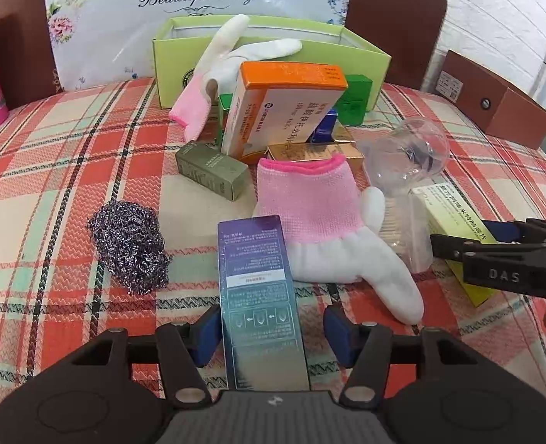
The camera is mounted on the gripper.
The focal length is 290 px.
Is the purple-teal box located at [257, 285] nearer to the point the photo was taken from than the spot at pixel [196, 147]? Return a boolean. True
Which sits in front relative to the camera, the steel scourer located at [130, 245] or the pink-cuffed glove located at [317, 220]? the steel scourer
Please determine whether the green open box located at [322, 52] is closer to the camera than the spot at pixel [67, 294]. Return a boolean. False
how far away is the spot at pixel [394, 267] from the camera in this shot 16.8cm.
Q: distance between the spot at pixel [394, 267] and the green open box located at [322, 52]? I'd say 24.8cm.
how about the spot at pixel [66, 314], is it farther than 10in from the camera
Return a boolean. False
